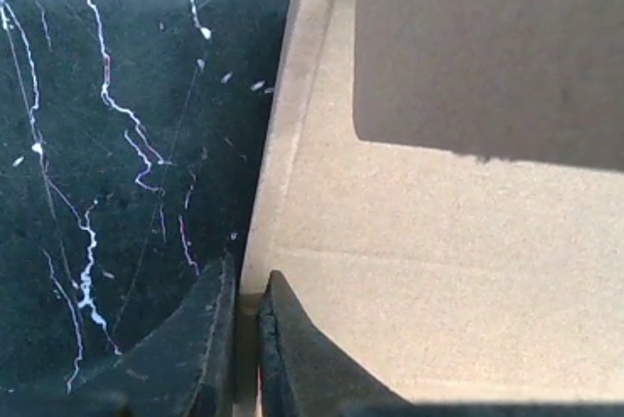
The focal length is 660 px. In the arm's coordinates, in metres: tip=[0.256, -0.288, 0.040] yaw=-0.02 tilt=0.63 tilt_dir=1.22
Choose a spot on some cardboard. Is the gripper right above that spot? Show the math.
Cardboard: pixel (582, 29)
Spot straight below the gripper: (227, 246)
Error right in the image ~ 0.018 m
Error up in the image ~ 0.058 m
Image right, in the arm's axes = (cos(yaw), sin(yaw)) = (cos(-0.02), sin(-0.02)) = (1.000, -0.020)
Image up, in the arm's axes = (-sin(yaw), cos(yaw)) = (0.020, 1.000)
Move = error right * image right + error up * image up = 0.018 * (1.000, -0.020) + 0.058 * (0.020, 1.000) = (0.019, 0.058) m
Goal = tip + move = (0.256, -0.288) + (0.019, 0.058) = (0.275, -0.230) m
Length of the move = sqrt(0.019**2 + 0.058**2) = 0.061 m
Lined up (within 0.02 m)? 0.061 >= 0.02, so no
